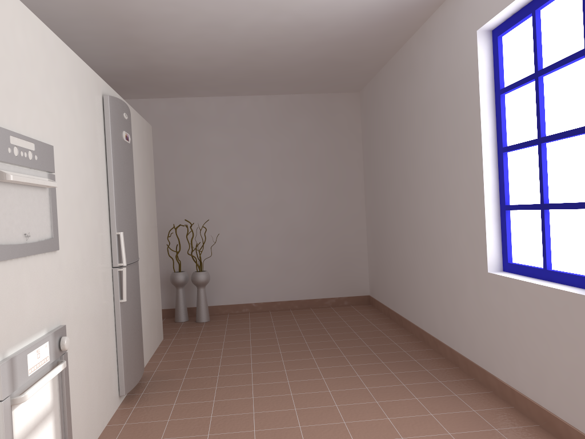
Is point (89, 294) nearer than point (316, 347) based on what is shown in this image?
Yes

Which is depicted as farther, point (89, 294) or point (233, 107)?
point (233, 107)

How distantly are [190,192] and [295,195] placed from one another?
3.95 feet

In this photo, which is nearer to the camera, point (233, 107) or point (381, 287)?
point (381, 287)

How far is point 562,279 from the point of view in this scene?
2459 millimetres

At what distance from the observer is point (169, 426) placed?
275 cm

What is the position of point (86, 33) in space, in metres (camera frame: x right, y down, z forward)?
(-1.49, -1.35, 3.67)

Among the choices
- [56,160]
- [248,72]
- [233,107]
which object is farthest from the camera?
[233,107]

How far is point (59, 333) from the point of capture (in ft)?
6.97

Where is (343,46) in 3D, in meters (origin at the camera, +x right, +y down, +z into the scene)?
(0.43, -1.46, 4.25)

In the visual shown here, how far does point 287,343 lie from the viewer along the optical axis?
171 inches

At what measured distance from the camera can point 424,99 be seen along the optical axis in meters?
3.89

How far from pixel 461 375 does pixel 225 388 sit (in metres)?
1.55

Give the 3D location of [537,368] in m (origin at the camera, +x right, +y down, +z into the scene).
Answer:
(1.23, 0.75, 2.54)

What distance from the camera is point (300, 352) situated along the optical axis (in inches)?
160

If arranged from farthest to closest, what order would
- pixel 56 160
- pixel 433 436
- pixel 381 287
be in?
pixel 381 287
pixel 433 436
pixel 56 160

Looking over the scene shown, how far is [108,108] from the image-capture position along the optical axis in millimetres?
3076

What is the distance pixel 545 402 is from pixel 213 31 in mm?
3202

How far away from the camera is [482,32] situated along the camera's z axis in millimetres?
2999

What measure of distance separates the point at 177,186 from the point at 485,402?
404cm

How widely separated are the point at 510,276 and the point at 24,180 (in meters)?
2.42

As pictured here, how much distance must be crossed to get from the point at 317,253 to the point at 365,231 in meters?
0.63

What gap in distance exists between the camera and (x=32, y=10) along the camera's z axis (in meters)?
3.24
